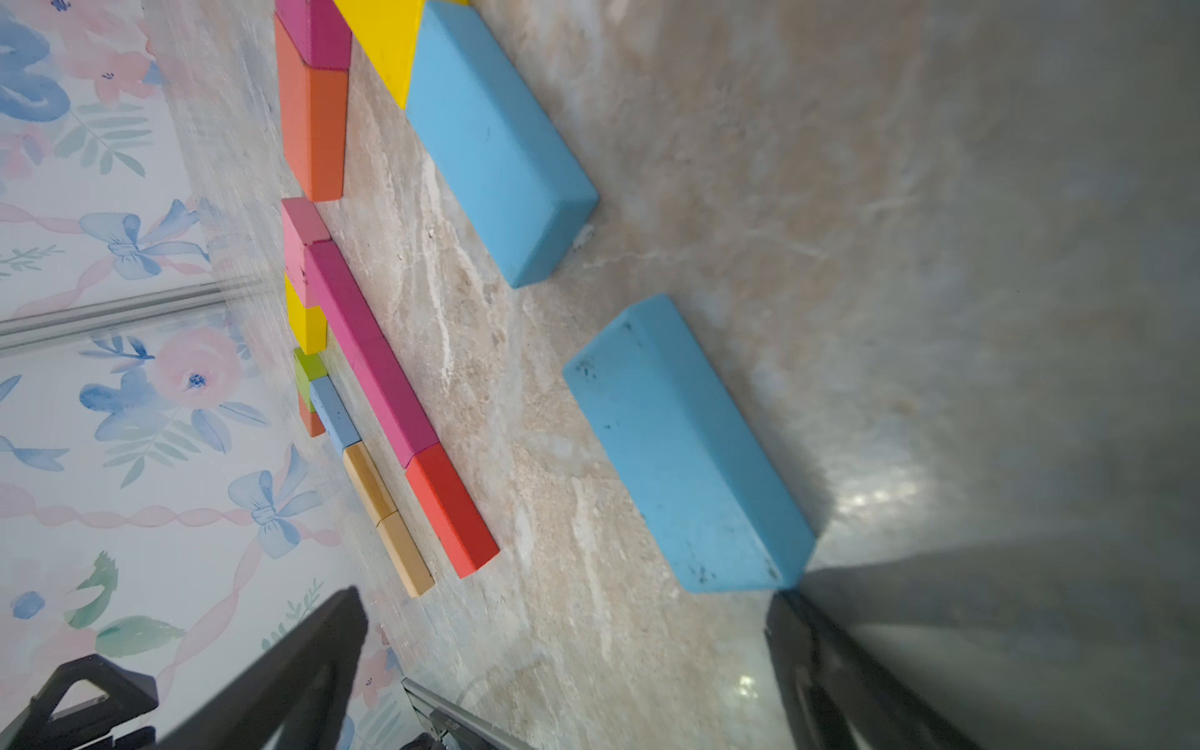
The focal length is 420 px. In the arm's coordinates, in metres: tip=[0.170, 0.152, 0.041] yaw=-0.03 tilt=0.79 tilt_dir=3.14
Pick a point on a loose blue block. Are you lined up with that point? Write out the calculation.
Loose blue block: pixel (682, 448)
Going straight down, the gripper lands at: (667, 526)
Offset right in the picture ≈ 0.008 m
Offset up in the picture ≈ 0.036 m
Picture right, in the arm's axes = (cos(yaw), sin(yaw)) = (cos(-0.03), sin(-0.03)) = (1.000, -0.030)
Picture up, in the arm's axes = (-sin(yaw), cos(yaw)) = (0.030, 1.000)
Move = offset right × picture right + offset up × picture up = 0.008 × (1.000, -0.030) + 0.036 × (0.030, 1.000) = (0.009, 0.036) m
New position = tip + move = (0.170, 0.152) + (0.009, 0.036) = (0.179, 0.188) m
Distance to move = √(0.009² + 0.036²) = 0.037 m
Lined up (within 0.02 m)? 0.037 ≥ 0.02, so no
